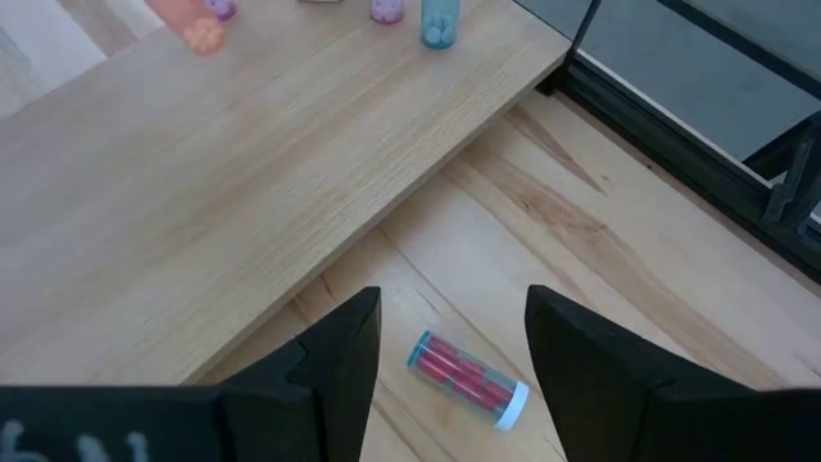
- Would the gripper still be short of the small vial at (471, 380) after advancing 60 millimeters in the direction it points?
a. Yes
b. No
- a.
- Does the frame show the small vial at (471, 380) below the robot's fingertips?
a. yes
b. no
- a.
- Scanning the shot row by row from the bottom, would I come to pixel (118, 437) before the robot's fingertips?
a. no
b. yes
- b.
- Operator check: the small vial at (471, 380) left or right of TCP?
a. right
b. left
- a.
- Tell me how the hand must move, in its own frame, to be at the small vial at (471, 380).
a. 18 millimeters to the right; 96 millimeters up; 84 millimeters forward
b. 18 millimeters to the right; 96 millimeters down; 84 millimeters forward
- b.
